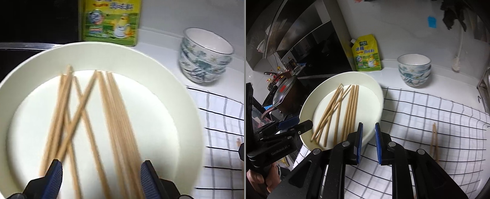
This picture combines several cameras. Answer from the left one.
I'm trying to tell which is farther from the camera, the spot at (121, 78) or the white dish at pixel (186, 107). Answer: the spot at (121, 78)
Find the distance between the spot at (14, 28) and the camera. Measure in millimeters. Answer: Looks like 369 millimeters.
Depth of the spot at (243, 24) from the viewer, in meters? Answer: The spot at (243, 24) sits about 0.39 meters away.
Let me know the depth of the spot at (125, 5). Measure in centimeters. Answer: I'd say 39 centimeters.
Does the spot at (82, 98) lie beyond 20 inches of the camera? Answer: No.
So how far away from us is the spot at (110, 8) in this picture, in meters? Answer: The spot at (110, 8) sits about 0.39 meters away.
